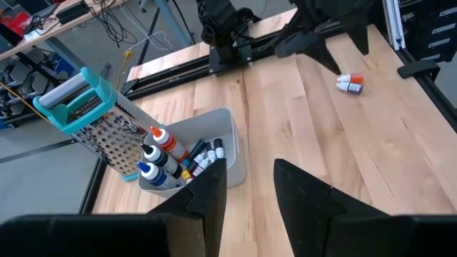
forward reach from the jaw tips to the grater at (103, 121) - 0.316 m
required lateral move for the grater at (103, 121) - left
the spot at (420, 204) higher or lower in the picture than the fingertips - lower
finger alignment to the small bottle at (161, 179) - 0.139 m to the left; 0.174 m down
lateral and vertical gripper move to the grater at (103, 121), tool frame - 0.250 m to the left; 0.075 m down
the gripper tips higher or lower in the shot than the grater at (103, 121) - lower
